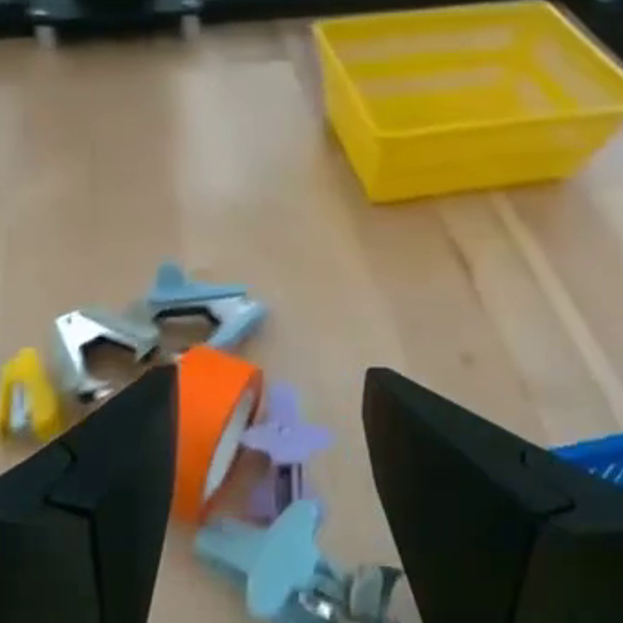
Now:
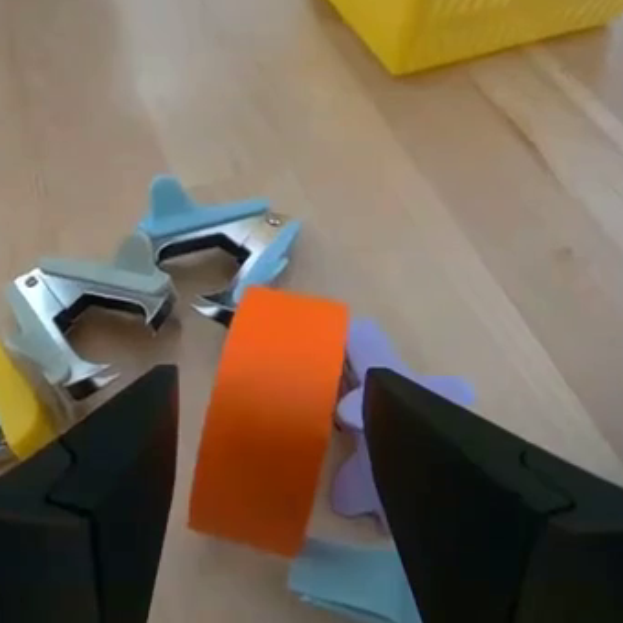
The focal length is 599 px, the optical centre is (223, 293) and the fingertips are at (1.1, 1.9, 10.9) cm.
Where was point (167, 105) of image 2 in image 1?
[201, 202]
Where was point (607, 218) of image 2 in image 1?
[510, 335]
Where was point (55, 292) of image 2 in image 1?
[83, 329]
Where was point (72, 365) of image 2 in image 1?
[83, 380]
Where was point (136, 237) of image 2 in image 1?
[141, 300]
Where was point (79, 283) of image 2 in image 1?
[100, 325]
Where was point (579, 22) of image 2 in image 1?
[534, 176]
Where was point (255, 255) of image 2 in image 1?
[223, 325]
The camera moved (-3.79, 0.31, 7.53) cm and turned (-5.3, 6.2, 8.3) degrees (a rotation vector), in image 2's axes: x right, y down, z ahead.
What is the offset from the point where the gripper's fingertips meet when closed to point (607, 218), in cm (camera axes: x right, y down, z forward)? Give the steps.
Same point in image 1: (510, 335)
Lens distortion: small
Corrected for the turn = (510, 335) rotated by (5.3, -6.2, -8.3) degrees = (433, 244)
Parallax in x = 433 − 607 = -174 px
Pixels from centre = 433 − 223 = 210 px
Depth = (focal length × move right − pixels from centre × move ahead) / parallax = (599 × (-3.79) − 210 × 7.53) / (-174) = (-2270.21 − 1581.3) / (-174) = -3851.51 / (-174) = 22.1 cm
Right of the camera = (x − centre x) × depth / focal length = (607 − 223) × 22.1 / 599 = 14.2 cm
Down from the camera = (y − centre y) × depth / focal length = (218 − 293) × 22.1 / 599 = -2.8 cm
From the fingertips = (right, down, depth) − fingertips = (14.2, -2.8, 22.1) − (1.1, 1.9, 10.9) = (13.1, -4.7, 11.2) cm
Would the fingertips close on that exact spot? no
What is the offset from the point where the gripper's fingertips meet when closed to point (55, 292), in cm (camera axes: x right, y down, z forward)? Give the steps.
Same point in image 1: (83, 329)
Lens distortion: small
Corrected for the turn = (83, 329) rotated by (5.3, -6.2, -8.3) degrees = (16, 299)
Parallax in x = 16 − 55 = -39 px
Pixels from centre = 16 − 223 = -207 px
Depth = (focal length × move right − pixels from centre × move ahead) / parallax = (599 × (-3.79) − (-207) × 7.53) / (-39) = (-2270.21 − (-1558.71)) / (-39) = -711.5 / (-39) = 18.2 cm
Right of the camera = (x − centre x) × depth / focal length = (55 − 223) × 18.2 / 599 = -5.1 cm
Down from the camera = (y − centre y) × depth / focal length = (292 − 293) × 18.2 / 599 = 0.0 cm
From the fingertips = (right, down, depth) − fingertips = (-5.1, 0.0, 18.2) − (1.1, 1.9, 10.9) = (-6.2, -1.9, 7.3) cm
Would the fingertips close on that exact spot? no
